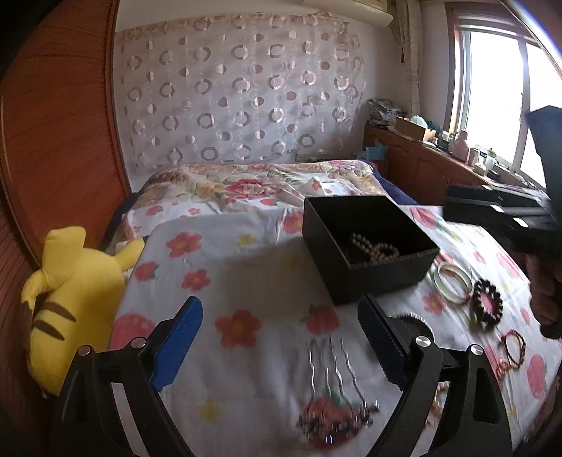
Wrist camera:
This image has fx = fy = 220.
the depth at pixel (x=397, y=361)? 6.4 cm
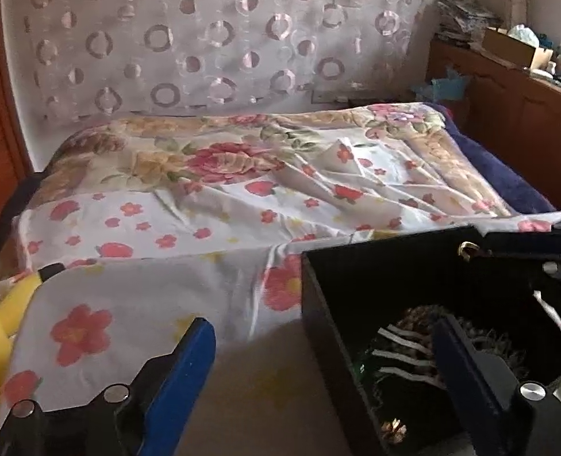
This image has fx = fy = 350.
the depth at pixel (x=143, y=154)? 97.4 cm
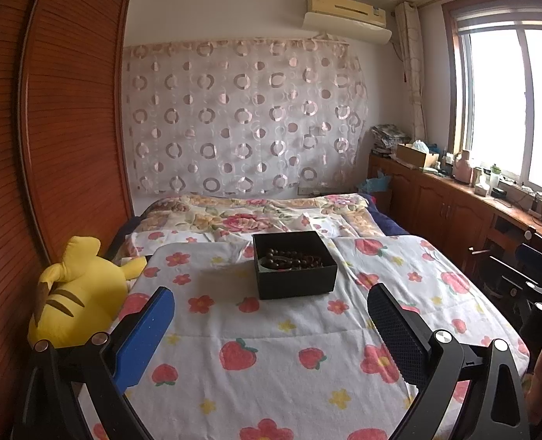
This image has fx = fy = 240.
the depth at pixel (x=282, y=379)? 24.1 cm
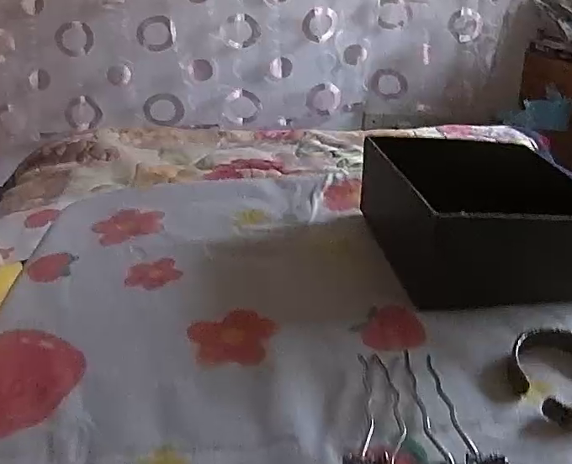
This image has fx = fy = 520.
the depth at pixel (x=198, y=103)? 206.5 cm
